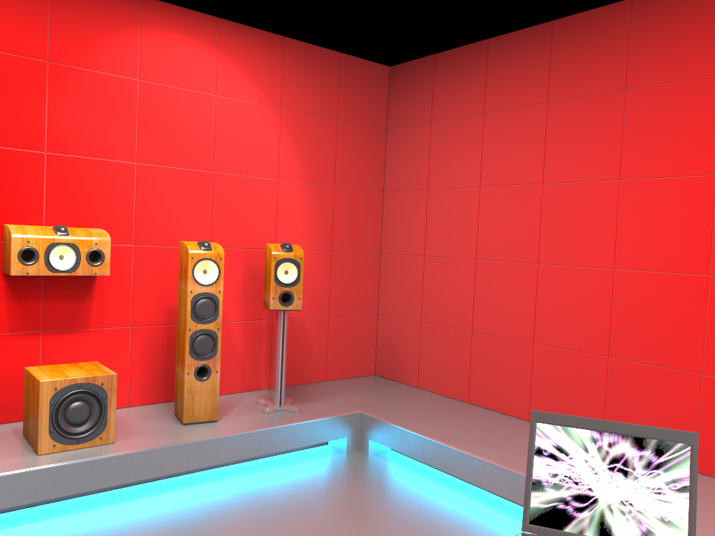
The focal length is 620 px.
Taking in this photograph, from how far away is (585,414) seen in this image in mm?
3609

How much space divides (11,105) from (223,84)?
4.18 ft

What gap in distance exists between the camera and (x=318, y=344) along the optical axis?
469 cm

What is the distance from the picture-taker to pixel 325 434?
12.4ft

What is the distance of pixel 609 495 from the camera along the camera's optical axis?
1.31 meters

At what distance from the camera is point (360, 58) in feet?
15.7

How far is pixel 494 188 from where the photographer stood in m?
4.14

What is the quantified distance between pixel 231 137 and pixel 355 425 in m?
2.05

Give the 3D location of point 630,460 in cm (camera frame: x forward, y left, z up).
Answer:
(132, -58, -41)

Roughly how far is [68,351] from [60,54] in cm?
168

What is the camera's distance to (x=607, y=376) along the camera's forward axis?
3.51 metres

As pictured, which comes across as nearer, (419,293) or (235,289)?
(235,289)

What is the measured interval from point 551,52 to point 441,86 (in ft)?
3.03

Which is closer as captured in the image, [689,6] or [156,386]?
[689,6]

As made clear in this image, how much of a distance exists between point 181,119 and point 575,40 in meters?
2.45

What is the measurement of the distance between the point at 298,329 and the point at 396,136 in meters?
1.70

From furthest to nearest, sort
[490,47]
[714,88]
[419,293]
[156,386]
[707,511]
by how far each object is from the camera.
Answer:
[419,293]
[490,47]
[156,386]
[714,88]
[707,511]

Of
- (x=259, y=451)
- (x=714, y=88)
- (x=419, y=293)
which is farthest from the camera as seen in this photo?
(x=419, y=293)

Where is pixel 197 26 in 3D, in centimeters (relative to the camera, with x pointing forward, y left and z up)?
(394, 102, 153)

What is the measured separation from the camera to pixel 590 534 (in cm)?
131

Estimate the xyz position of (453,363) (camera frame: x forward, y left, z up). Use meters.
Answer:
(4.41, -0.68, -0.68)

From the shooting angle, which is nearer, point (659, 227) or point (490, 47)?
point (659, 227)

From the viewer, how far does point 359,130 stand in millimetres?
4812
